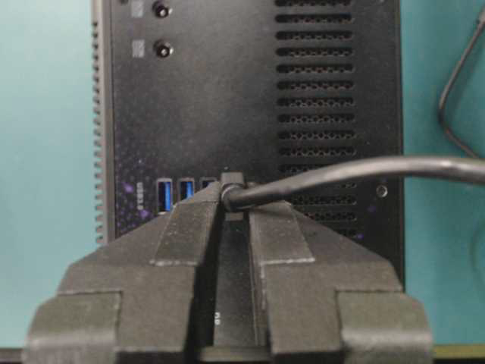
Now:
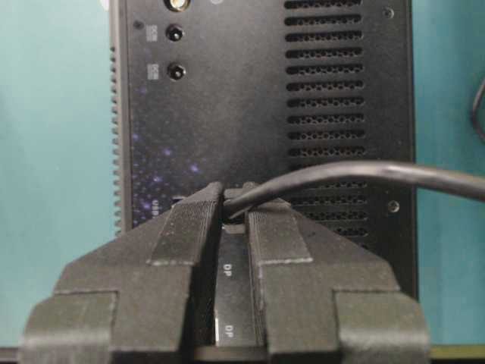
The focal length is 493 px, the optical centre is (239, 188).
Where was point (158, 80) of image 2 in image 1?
[144, 57]
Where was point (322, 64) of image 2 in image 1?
[312, 48]
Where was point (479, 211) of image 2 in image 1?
[445, 208]
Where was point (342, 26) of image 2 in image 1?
[331, 9]
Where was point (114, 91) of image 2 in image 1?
[96, 68]
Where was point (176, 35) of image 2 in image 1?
[162, 12]
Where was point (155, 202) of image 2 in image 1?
[140, 184]
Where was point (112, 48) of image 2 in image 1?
[94, 24]
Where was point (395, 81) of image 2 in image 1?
[383, 66]
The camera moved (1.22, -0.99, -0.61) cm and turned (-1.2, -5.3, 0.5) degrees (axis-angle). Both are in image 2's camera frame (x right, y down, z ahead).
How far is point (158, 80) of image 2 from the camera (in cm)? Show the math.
Same point in image 1: (144, 57)
Lens distortion: small
Without the rotation = (144, 57) rotated by (1.2, 5.3, -0.5) degrees = (189, 48)
Disparity in y = 48 - 80 = -32 px
Pixels from centre = 48 - 188 = -140 px
Depth = (focal length · move down - pixels from centre · move ahead) / disparity = (493 · (-0.99) - (-140) · (-0.61)) / (-32) = (-488.07 - 85.4) / (-32) = -573.47 / (-32) = 17.9 cm
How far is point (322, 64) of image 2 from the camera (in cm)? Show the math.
Same point in image 1: (312, 48)
Lens distortion: small
Without the rotation = (312, 48) rotated by (1.2, 5.3, -0.5) degrees = (359, 33)
Disparity in x = 359 - 322 = 37 px
Pixels from centre = 359 - 239 = 120 px
Depth = (focal length · move right - pixels from centre · move ahead) / disparity = (493 · 1.22 - 120 · (-0.61)) / 37 = (601.46 - (-73.2)) / 37 = 674.66 / 37 = 18.2 cm
